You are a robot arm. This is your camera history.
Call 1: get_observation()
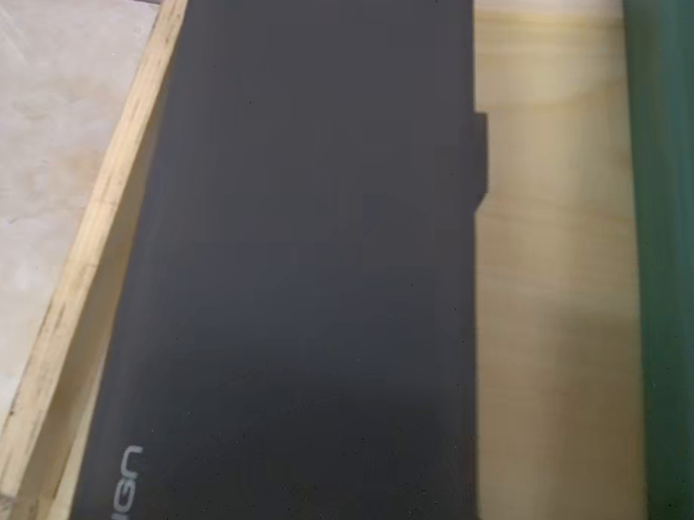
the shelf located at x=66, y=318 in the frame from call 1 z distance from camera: 11.7 centimetres
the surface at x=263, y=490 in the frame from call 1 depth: 8.1 centimetres
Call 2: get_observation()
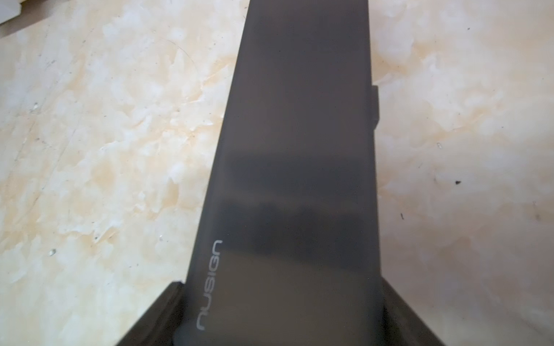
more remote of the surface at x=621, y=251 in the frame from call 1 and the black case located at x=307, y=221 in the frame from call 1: the surface at x=621, y=251 in the frame from call 1
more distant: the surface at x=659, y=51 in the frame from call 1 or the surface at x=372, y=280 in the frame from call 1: the surface at x=659, y=51 in the frame from call 1
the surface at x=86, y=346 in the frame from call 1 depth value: 11.9 centimetres
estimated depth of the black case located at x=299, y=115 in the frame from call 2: 10.8 centimetres
